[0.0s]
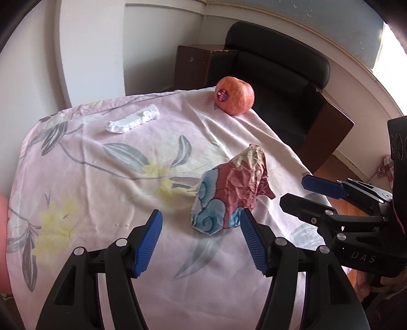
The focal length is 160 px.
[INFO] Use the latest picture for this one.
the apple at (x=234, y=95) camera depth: 0.257 m
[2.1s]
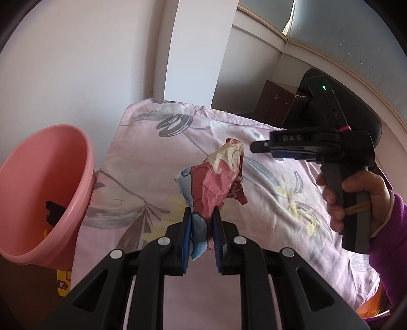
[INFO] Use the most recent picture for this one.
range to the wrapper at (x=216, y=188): 0.112 m
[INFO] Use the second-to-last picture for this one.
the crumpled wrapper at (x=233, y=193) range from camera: 0.147 m
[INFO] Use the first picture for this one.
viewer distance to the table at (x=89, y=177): 0.165 m
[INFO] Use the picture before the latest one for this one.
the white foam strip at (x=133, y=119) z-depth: 0.228 m
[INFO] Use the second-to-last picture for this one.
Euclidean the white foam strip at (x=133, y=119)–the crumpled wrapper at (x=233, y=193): 0.194 m
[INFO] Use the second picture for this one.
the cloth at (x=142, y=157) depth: 0.209 m
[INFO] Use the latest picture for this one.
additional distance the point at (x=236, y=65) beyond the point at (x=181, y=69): 0.442 m
